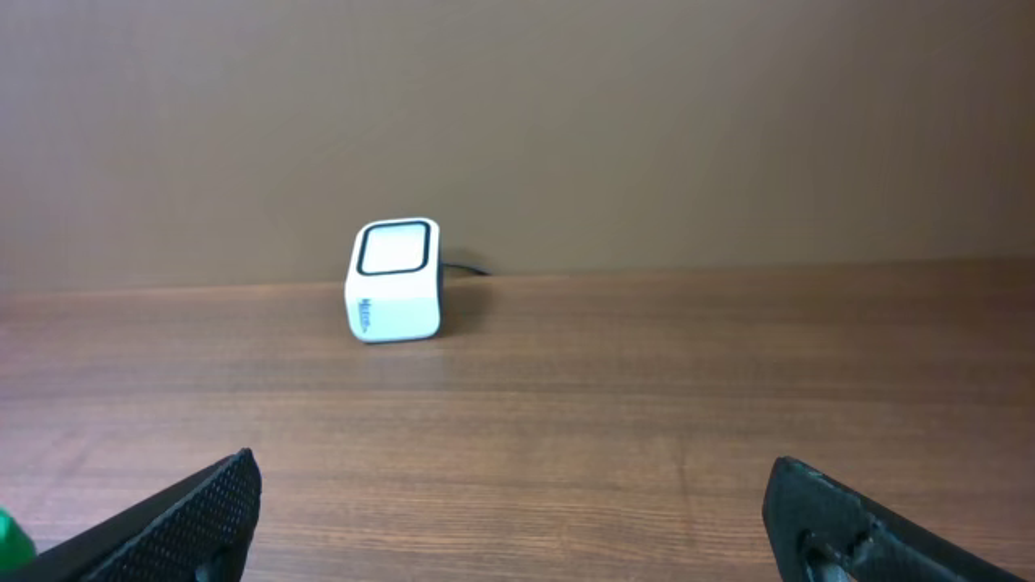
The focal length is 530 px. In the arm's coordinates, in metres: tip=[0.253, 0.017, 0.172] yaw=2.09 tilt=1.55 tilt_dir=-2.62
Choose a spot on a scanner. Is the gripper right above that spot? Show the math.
Scanner: at (395, 280)
Going straight down, the gripper lands: below the image
Error right in the image ≈ -0.126 m
Error up in the image ≈ 0.388 m
Image right, in the arm's axes = (cos(yaw), sin(yaw)) = (cos(2.09), sin(2.09)) = (-0.496, 0.868)
Image up, in the arm's axes = (-sin(yaw), cos(yaw)) = (-0.868, -0.496)
Move = error right × image right + error up × image up = -0.126 × (-0.496, 0.868) + 0.388 × (-0.868, -0.496) = (-0.274, -0.302) m
Goal = tip + move = (0.253, 0.017) + (-0.274, -0.302) = (-0.021, -0.285) m
Distance to move = √((-0.274)² + (-0.302)²) = 0.408 m
Lined up (within 0.02 m)? 0.408 ≥ 0.02, so no
